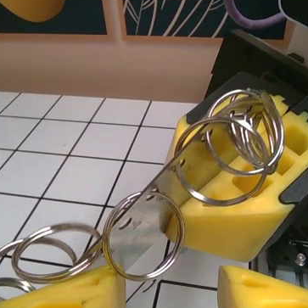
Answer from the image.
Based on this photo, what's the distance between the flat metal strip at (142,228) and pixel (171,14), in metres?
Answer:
0.620
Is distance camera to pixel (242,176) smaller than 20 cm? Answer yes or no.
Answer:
yes
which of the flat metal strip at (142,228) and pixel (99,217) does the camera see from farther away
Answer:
pixel (99,217)
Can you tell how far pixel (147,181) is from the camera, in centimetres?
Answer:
50.9
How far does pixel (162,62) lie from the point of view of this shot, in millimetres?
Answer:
707
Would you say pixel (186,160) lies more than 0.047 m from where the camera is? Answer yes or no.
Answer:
yes
